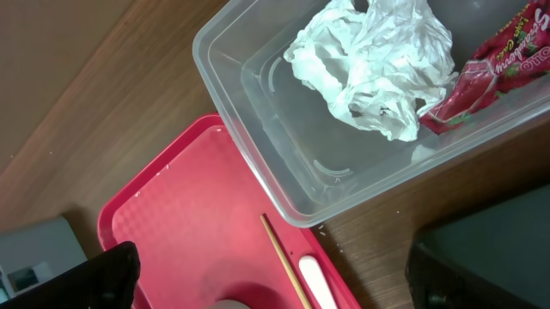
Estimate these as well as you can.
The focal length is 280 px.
What is the depth value of the surface at column 473, row 257?
1: 17 cm
2: 38 cm
3: 25 cm
-> 3
need distance the surface at column 473, row 257 to the surface at column 215, row 153
1: 15 cm
2: 29 cm
-> 2
For this image, determine the depth of the surface at column 273, row 35.
1: 30 cm
2: 143 cm
3: 66 cm
4: 14 cm
-> 1
What's the distance from my viewpoint to the surface at column 534, row 124?
1: 24 cm
2: 11 cm
3: 5 cm
-> 1
how far is the surface at column 273, row 35 from the surface at column 110, row 39 in real life
1: 9 cm
2: 13 cm
3: 19 cm
4: 27 cm
-> 4
